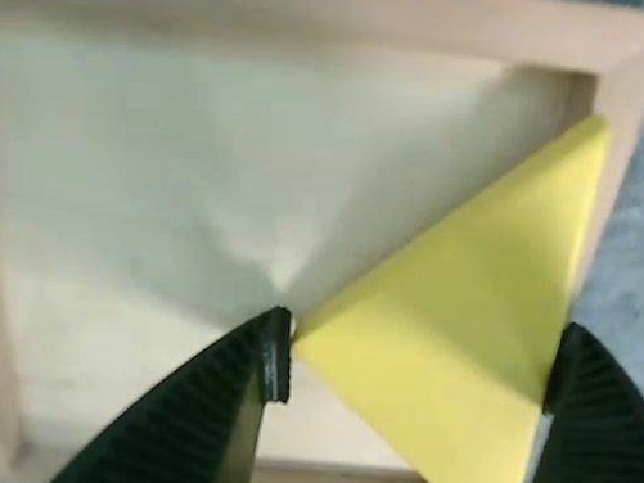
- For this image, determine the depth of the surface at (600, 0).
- The camera is 90 millimetres from the surface at (600, 0).
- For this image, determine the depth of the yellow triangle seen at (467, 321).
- The camera is 104 millimetres from the yellow triangle seen at (467, 321).
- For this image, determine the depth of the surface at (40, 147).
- The camera is 101 millimetres from the surface at (40, 147).
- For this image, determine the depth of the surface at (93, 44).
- The camera is 93 millimetres from the surface at (93, 44).
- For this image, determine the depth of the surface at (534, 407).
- The camera is 113 millimetres from the surface at (534, 407).
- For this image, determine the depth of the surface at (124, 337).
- The camera is 121 millimetres from the surface at (124, 337).
